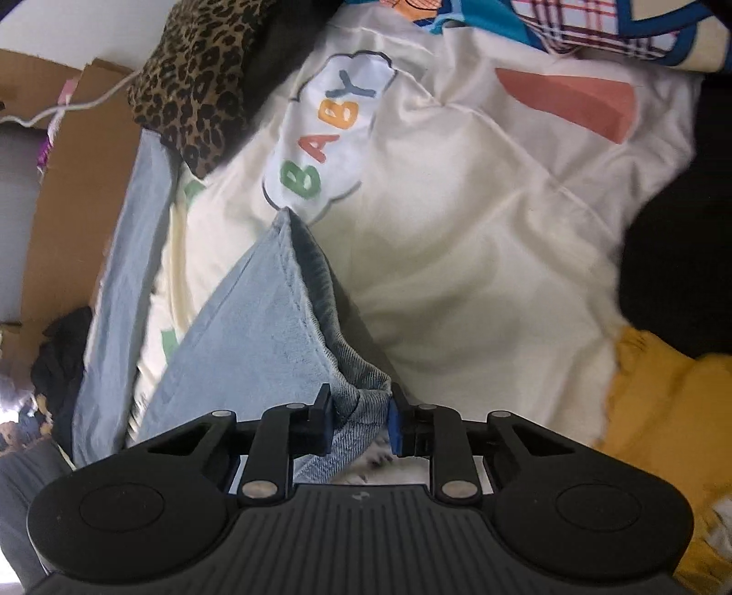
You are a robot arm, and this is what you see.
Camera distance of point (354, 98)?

Approx. 26.7 cm

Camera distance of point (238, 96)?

Approx. 29.5 cm

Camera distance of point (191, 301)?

Approx. 36.7 cm

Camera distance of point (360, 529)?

Approx. 4.7 cm

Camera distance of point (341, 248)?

Approx. 26.2 cm

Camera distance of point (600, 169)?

Approx. 15.4 cm

